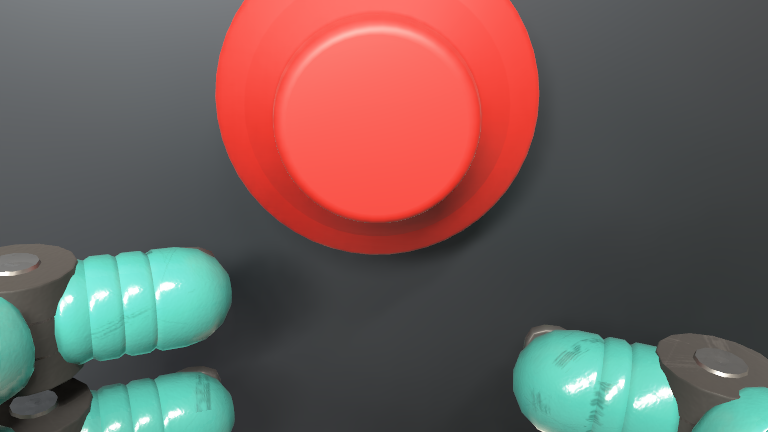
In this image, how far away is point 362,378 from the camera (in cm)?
13.9

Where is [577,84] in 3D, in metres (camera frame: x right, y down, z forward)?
(0.034, -0.023, 0.118)

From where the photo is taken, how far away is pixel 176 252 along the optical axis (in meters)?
0.10

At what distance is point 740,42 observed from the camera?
11.6 centimetres

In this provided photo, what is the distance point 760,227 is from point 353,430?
0.09 meters

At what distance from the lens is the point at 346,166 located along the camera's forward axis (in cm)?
9.4

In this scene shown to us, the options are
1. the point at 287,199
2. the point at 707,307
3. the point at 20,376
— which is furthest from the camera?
the point at 707,307

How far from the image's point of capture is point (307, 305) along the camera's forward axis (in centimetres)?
13.3

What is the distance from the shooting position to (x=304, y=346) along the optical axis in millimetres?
137

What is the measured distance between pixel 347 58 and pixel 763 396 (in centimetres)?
7.3

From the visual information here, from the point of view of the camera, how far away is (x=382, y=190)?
0.10m

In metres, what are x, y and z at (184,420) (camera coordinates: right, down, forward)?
(-0.031, 0.032, 0.105)

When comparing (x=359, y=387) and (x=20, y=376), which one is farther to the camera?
(x=359, y=387)

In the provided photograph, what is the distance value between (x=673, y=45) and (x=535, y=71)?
30 millimetres

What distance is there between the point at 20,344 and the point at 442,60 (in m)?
0.07

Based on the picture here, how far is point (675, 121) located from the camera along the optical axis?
12.1 cm

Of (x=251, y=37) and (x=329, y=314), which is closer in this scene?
(x=251, y=37)

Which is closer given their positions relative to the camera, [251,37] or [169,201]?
[251,37]

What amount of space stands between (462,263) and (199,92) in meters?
0.06

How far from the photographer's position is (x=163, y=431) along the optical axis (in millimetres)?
104

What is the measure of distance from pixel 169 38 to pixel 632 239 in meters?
0.09

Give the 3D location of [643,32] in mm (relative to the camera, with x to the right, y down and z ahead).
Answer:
(45, -32, 115)

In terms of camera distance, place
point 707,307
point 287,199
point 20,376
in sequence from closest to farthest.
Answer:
point 20,376 < point 287,199 < point 707,307
